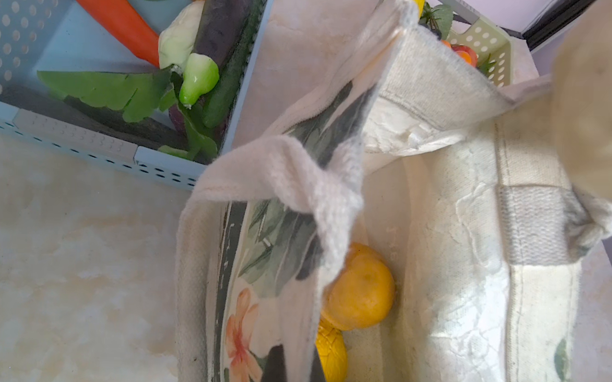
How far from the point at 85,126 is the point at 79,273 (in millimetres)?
117

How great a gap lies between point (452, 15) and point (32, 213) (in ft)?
1.832

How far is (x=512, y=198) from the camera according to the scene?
182 mm

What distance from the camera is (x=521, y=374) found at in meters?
0.182

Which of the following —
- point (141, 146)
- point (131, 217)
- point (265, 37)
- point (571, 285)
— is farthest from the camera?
point (265, 37)

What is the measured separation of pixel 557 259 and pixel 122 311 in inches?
12.33

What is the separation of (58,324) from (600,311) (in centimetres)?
69.4

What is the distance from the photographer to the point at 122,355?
250 millimetres

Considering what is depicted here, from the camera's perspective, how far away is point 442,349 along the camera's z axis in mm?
188

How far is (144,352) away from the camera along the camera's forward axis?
25.7cm

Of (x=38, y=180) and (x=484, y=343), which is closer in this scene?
(x=484, y=343)

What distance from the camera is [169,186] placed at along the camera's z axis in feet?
0.996

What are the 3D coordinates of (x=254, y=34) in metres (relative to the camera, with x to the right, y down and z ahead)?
(-0.053, -0.150, 0.312)

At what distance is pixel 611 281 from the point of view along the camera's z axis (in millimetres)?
526

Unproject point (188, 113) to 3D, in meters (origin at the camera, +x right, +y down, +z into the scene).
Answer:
(-0.099, -0.061, 0.253)

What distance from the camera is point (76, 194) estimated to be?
270mm

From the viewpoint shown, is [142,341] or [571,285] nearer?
[571,285]

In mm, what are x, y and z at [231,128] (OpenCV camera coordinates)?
(-63, -49, 257)

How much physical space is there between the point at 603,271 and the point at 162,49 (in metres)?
0.702

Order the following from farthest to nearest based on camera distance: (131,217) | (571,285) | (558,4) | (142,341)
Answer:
(558,4) → (131,217) → (142,341) → (571,285)

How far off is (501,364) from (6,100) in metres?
0.418

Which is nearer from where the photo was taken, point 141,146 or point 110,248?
point 141,146

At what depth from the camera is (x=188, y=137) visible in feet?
0.848
